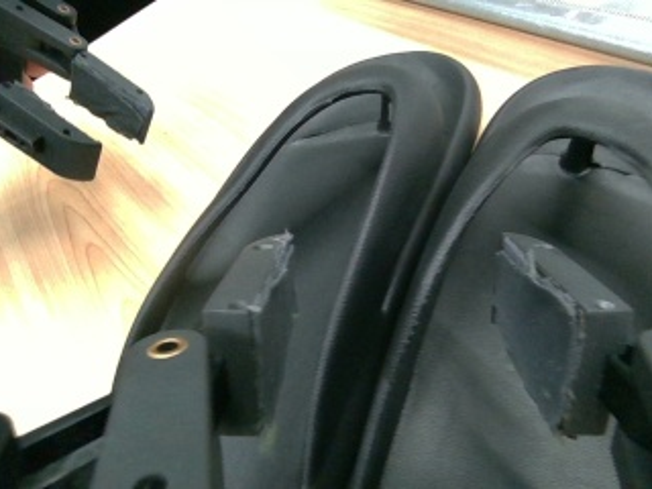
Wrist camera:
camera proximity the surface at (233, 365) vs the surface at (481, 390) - the surface at (233, 365)
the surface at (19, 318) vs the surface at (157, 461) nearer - the surface at (157, 461)
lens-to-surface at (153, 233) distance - 26 centimeters
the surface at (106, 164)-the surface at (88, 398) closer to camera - the surface at (88, 398)
